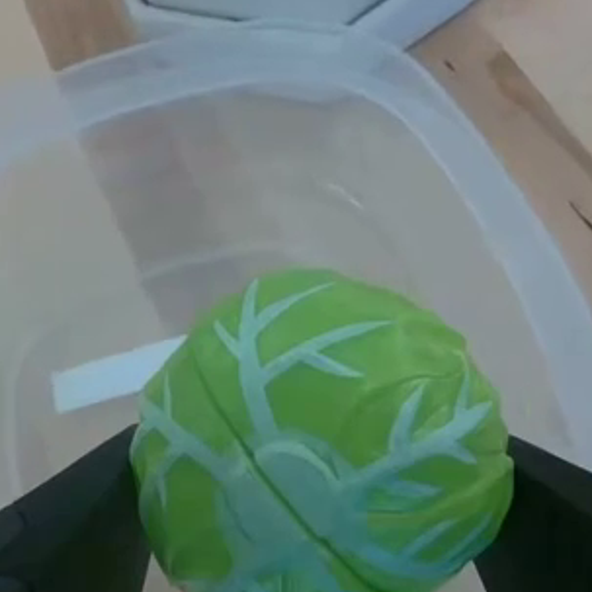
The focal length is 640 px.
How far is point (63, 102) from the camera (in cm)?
16.1
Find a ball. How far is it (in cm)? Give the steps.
Position in the image: (174, 489)
Endpoints: (185, 590), (449, 326)
Size in the image = sqrt((449 - 185)^2 + (590 - 326)^2) = 373 px
Physical size ≈ 4.8 cm
Distance = focal length * physical size / size in the image = 640 * 4.8 / 373 = 8.2 cm
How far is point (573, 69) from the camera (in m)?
0.19
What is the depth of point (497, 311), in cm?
14.5
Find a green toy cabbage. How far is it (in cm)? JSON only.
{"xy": [321, 460], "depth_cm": 7.3}
